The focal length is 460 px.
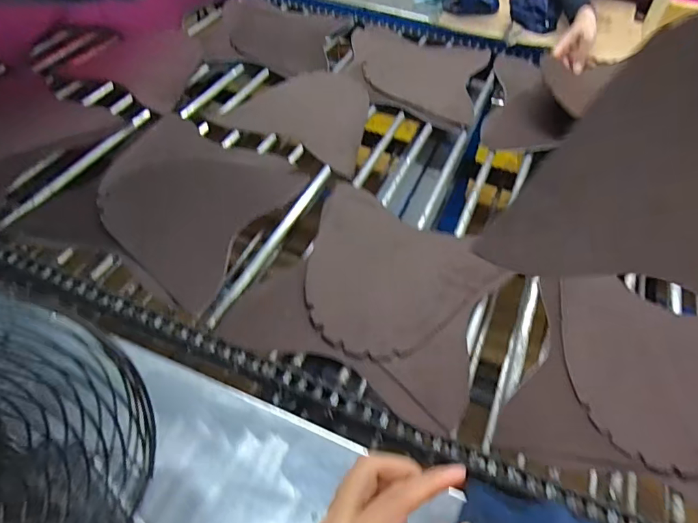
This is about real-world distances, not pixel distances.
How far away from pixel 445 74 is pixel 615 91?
1.910ft

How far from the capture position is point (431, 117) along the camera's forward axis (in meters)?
0.80

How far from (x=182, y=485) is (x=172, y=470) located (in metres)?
0.02

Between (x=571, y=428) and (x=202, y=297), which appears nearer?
(x=571, y=428)

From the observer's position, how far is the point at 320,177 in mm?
707

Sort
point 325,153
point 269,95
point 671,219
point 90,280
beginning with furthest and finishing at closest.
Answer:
point 269,95 > point 325,153 > point 90,280 > point 671,219

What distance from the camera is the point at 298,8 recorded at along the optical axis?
105.8 cm

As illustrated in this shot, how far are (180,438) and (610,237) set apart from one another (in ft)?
1.35

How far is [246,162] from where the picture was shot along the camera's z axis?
2.303 feet

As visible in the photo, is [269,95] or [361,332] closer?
[361,332]

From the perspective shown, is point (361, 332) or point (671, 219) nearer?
point (671, 219)

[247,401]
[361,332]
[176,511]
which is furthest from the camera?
[361,332]

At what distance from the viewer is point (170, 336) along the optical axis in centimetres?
53.6

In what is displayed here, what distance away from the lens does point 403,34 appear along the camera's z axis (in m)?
1.00

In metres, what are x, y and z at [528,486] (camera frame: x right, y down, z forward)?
(0.174, 0.218, 0.436)

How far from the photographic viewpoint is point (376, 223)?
23.55 inches

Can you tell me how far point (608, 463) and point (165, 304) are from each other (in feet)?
1.69

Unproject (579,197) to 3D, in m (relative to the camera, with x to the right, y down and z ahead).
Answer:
(0.177, -0.049, 0.344)

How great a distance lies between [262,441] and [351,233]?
0.28m

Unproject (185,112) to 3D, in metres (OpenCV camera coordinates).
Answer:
(-0.284, -0.260, 0.807)

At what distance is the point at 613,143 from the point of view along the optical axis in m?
0.34

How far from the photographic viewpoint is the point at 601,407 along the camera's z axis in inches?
18.68

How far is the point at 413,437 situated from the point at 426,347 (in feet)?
0.33
